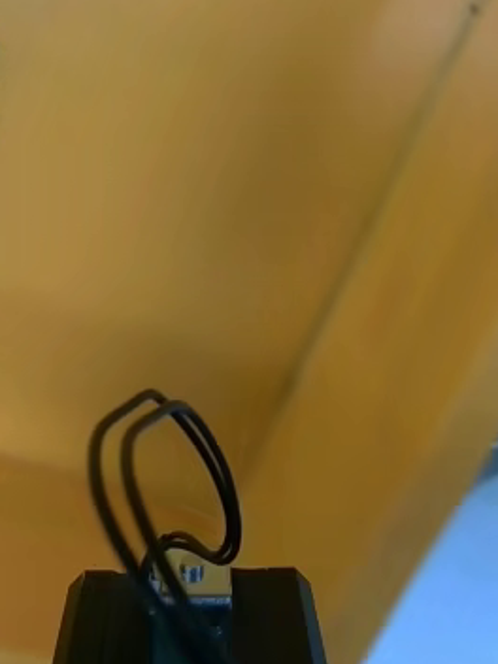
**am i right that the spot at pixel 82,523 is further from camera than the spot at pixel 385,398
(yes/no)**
Yes

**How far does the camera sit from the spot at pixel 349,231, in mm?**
216 millimetres

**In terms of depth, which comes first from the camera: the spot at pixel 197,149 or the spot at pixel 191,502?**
The spot at pixel 197,149

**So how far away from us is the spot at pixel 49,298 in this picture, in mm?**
209 millimetres

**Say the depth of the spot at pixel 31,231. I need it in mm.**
199 millimetres

